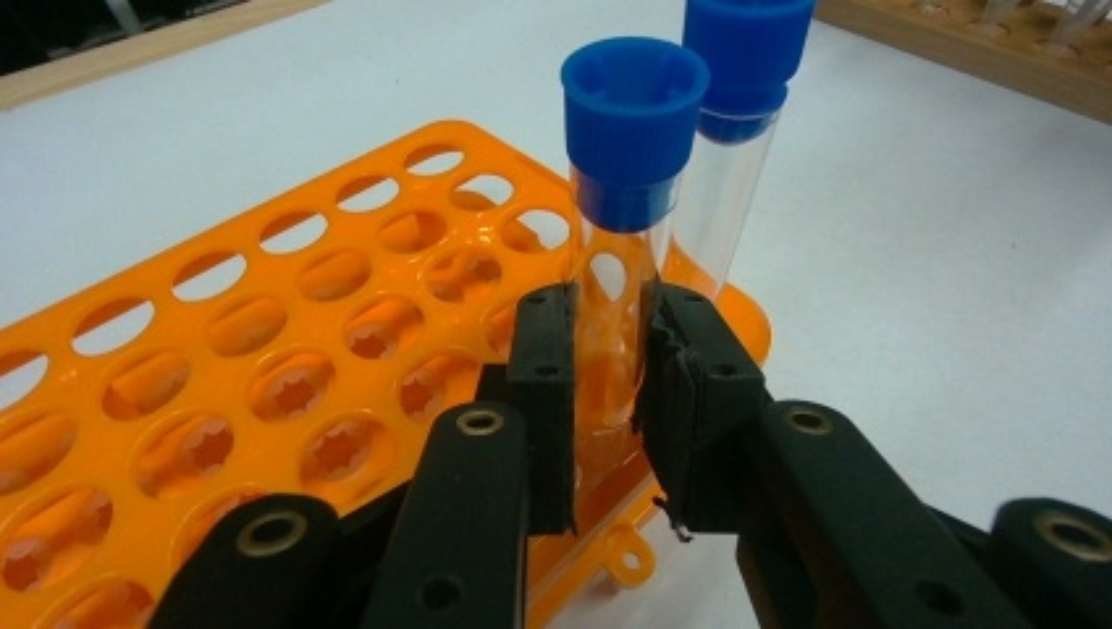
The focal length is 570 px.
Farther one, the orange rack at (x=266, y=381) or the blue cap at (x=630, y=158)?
The orange rack is the farther one.
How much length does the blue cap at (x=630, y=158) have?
21 millimetres end to end.
